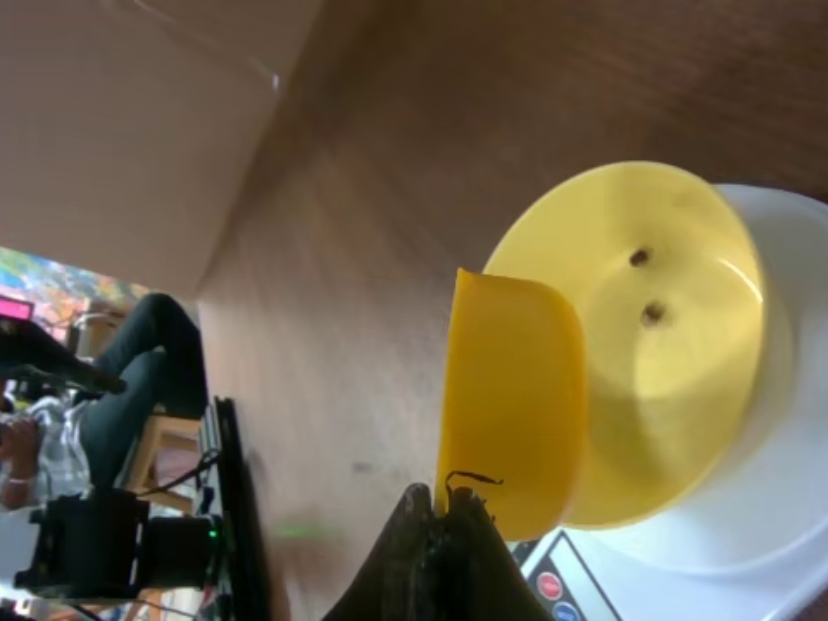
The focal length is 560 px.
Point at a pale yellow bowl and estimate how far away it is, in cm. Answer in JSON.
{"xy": [668, 309], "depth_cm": 20.9}
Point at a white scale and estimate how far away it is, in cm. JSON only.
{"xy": [818, 482], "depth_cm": 16.3}
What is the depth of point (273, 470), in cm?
54.3
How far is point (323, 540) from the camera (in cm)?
43.9
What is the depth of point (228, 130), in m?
0.873
